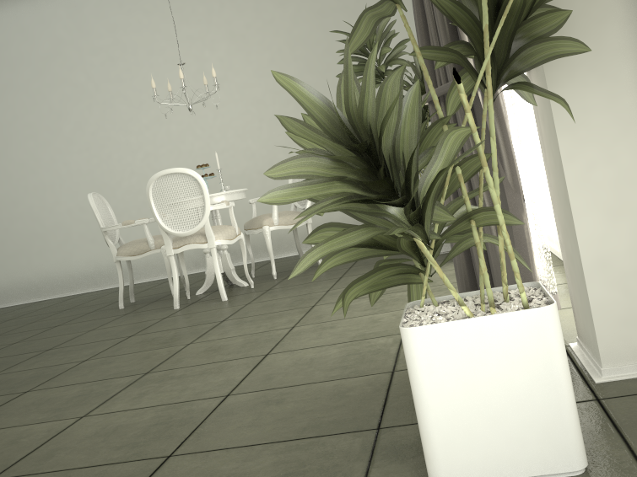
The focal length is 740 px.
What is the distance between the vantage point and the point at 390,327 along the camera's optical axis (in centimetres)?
346

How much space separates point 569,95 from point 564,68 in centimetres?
8

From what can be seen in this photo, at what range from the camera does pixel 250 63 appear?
8704 mm

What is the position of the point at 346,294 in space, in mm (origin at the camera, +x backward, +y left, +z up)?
(-1715, -63, -127)

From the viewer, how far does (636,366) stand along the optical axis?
2118 millimetres

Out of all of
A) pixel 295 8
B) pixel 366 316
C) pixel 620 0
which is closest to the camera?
pixel 620 0

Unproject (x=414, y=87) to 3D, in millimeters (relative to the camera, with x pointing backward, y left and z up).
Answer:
(-1587, -207, 326)

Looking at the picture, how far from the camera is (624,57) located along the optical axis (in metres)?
2.05

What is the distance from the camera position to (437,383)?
1.59 meters

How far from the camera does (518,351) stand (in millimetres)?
1553

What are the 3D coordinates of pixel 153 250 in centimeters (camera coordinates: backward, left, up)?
(-645, 142, -10)

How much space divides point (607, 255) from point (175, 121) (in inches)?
292

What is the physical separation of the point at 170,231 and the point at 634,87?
13.6 feet

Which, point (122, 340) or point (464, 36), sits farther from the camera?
point (122, 340)

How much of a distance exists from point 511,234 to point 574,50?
84cm

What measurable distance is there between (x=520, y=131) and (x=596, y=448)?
3.79 feet

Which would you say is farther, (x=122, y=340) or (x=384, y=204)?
(x=122, y=340)

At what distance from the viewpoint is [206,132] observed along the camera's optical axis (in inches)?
349

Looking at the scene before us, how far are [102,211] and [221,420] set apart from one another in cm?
467

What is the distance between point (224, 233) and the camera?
5813 millimetres

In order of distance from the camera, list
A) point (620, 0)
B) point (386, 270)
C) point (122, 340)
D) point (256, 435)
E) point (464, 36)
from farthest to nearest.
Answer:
point (122, 340) → point (464, 36) → point (256, 435) → point (620, 0) → point (386, 270)

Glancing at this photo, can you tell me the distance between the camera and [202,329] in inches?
177

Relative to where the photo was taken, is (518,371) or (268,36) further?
(268,36)
